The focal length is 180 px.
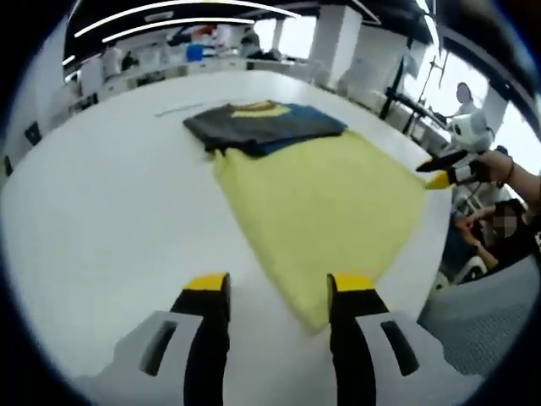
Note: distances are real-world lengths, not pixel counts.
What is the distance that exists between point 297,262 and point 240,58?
8.479 ft

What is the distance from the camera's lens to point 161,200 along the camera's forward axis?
16.5cm

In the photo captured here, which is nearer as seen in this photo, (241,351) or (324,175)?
(241,351)

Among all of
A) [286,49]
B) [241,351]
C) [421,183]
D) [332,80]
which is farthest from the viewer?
[286,49]

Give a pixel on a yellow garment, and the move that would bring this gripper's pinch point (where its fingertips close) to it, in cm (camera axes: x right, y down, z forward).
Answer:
[320, 203], offset (5.1, -4.6, 7.4)

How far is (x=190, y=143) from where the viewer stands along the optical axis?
24.5 cm

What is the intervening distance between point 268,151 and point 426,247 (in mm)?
264

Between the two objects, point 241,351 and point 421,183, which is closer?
point 241,351

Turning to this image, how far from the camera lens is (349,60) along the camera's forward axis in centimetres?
318.9

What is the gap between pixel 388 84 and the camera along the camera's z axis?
3.066m

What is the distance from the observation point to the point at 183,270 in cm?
12.3

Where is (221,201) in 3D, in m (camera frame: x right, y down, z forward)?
(-0.058, 0.003, 0.178)

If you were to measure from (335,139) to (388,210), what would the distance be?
177 millimetres

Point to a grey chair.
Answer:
[482,314]

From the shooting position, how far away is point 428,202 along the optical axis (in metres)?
0.248

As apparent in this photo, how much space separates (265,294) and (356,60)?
5289 millimetres

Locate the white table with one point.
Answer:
(110, 237)

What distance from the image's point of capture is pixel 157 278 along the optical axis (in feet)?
0.366

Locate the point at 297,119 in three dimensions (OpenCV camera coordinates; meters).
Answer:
(0.042, -0.169, 0.357)

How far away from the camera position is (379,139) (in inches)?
15.76
